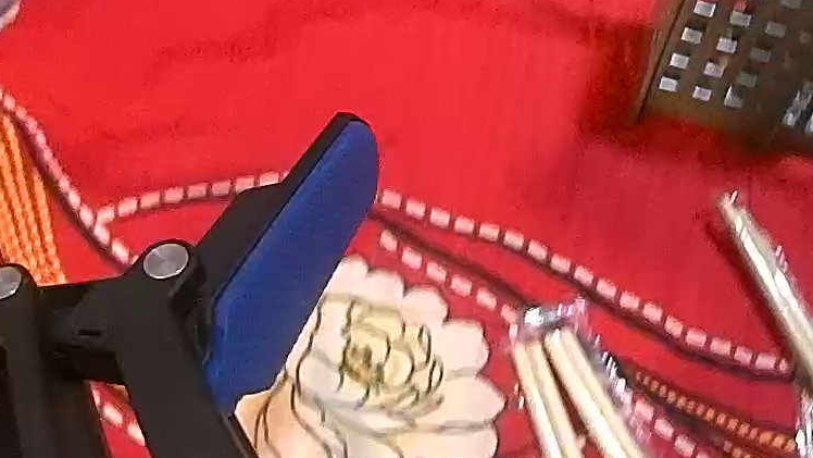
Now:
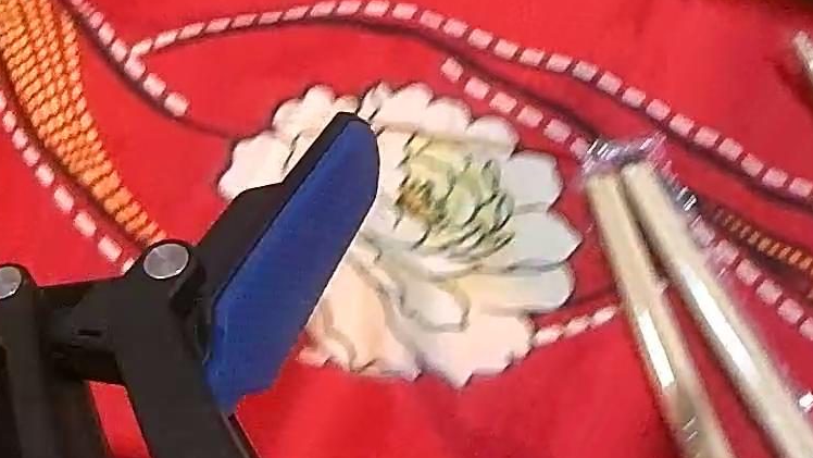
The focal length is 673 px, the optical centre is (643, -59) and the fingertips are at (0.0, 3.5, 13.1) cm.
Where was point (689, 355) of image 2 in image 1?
out of view
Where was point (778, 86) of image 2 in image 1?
[705, 244]
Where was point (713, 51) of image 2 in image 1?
[641, 212]
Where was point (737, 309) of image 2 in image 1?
out of view
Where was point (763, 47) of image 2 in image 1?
[692, 205]
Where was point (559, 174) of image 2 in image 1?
[486, 340]
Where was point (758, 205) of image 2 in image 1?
[677, 364]
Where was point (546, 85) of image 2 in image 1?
[477, 254]
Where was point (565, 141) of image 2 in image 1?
[494, 308]
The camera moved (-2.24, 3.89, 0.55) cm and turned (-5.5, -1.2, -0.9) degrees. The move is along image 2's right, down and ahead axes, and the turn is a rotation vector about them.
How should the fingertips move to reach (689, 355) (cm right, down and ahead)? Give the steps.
In image 1: out of view, so can't triangulate
Estimated depth ≈ 15.3 cm
Right of the camera ≈ 1.2 cm
Down from the camera ≈ 10.9 cm
From the fingertips = (right, down, depth) - fingertips = (1.2, 10.9, 15.3) - (0.0, 3.5, 13.1) = (1.2, 7.4, 2.2) cm
Between the fingers? no
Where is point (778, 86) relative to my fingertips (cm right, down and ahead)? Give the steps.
In image 1: (705, 244)
Lens distortion: too large to triangulate
Estimated depth ≈ 23.6 cm
Right of the camera ≈ 4.9 cm
Down from the camera ≈ 5.3 cm
From the fingertips = (right, down, depth) - fingertips = (4.9, 5.3, 23.6) - (0.0, 3.5, 13.1) = (4.9, 1.8, 10.5) cm
Between the fingers? no
